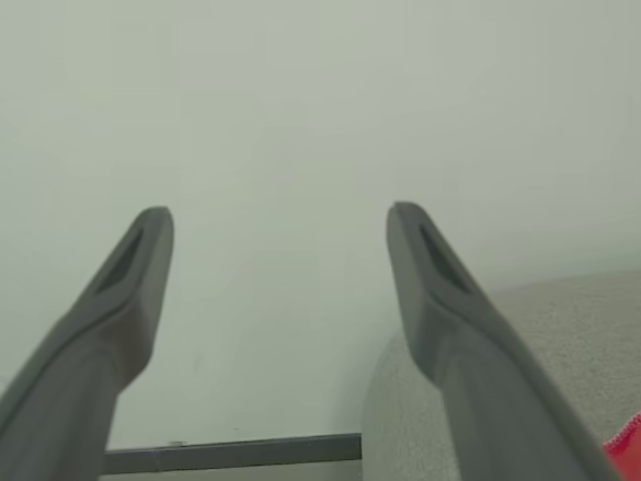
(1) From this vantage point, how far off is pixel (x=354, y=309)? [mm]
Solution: approx. 586 mm
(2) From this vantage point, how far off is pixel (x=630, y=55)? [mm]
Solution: approx. 431 mm
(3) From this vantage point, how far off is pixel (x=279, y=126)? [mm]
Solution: approx. 476 mm
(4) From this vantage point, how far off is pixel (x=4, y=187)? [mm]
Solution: approx. 528 mm
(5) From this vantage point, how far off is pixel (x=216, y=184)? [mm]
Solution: approx. 512 mm
